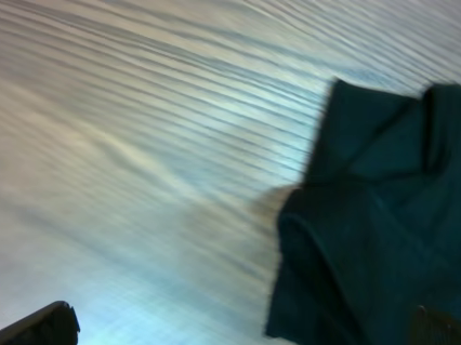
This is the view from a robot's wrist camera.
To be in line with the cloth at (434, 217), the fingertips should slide 13.4 centimeters right.
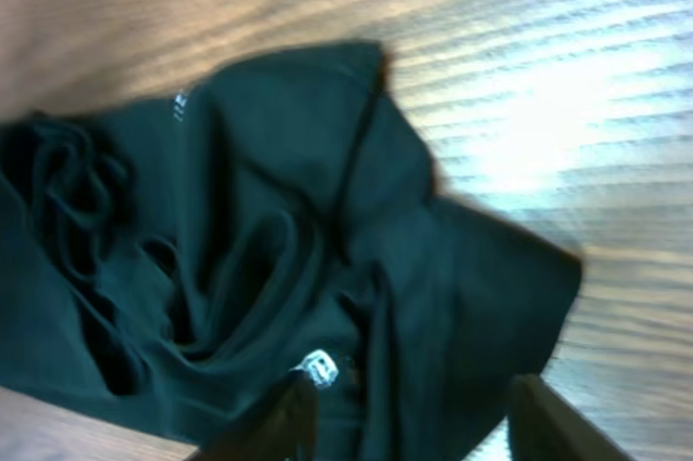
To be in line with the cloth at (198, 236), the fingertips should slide 9.2 centimeters left.
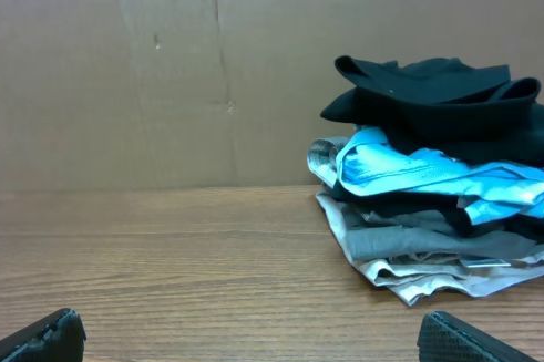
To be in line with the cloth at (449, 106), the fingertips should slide 16.1 centimeters right.
